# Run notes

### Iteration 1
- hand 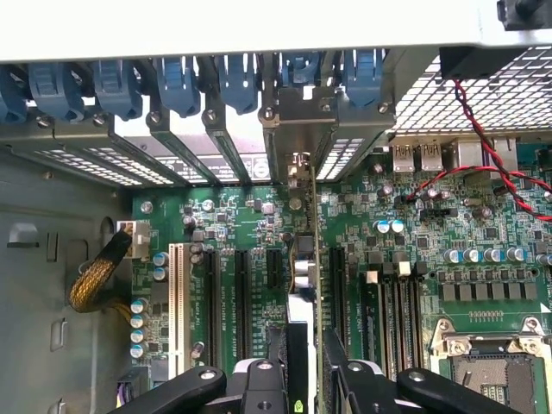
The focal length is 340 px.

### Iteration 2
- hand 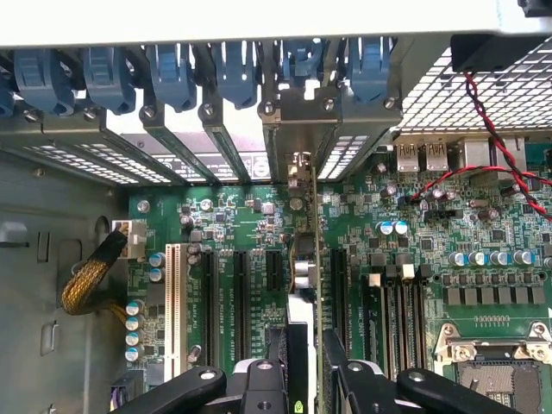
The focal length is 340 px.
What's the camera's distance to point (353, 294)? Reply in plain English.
8.5 inches.
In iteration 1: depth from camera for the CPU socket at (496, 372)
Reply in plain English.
Close to 8.4 inches.
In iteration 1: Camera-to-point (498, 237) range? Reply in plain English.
Looks like 8.8 inches.
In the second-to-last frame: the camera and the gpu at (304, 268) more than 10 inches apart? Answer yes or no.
No.
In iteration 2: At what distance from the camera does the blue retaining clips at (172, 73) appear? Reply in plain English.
4.0 inches, roughly.
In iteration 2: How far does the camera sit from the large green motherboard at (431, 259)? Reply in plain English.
8.5 inches or so.
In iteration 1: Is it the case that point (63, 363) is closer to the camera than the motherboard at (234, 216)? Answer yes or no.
Yes.
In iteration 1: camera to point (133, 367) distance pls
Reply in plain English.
Close to 8.5 inches.
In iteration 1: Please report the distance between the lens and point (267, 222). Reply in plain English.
The depth is 8.9 inches.
